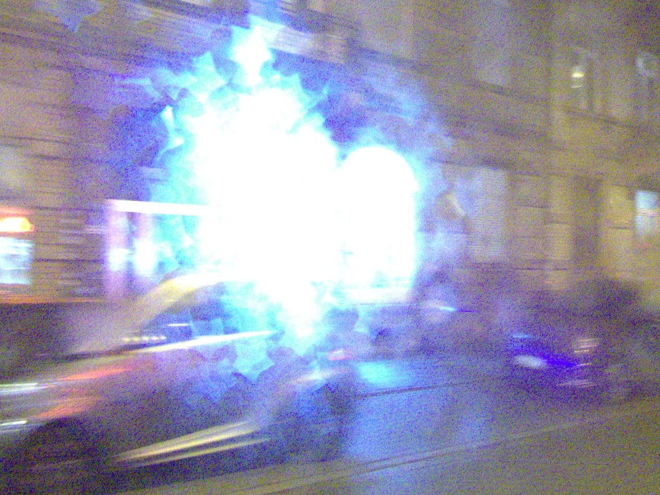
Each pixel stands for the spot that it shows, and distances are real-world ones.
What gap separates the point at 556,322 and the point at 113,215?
653cm

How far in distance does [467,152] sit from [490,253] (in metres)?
2.27

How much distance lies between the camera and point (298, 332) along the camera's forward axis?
4.21 metres

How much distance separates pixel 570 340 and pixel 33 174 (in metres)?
7.45

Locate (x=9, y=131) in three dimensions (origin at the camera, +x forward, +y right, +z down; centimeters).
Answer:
(759, -430, -151)

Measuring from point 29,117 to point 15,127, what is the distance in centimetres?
23

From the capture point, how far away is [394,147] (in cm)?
1000

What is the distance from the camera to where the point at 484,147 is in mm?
10778

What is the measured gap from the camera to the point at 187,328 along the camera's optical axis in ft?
14.4

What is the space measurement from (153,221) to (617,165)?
11.2 metres

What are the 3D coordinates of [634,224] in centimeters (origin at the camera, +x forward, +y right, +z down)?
(1343, 859, -64)

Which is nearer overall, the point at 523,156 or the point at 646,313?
the point at 646,313

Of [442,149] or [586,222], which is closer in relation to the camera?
[442,149]

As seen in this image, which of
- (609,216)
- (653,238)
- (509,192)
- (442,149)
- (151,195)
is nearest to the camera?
(151,195)

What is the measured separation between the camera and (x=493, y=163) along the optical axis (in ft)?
36.7

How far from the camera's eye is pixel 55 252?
764 centimetres

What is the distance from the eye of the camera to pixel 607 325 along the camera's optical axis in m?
5.71

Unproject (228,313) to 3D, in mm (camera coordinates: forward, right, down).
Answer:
(5319, -1007, 645)

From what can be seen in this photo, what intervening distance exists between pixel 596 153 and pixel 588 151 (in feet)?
0.94

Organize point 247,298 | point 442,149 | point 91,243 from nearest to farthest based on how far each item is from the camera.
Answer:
point 247,298 < point 91,243 < point 442,149

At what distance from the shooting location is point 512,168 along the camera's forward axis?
1118cm

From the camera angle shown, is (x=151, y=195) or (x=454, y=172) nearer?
(x=151, y=195)

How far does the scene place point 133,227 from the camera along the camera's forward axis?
8.22m
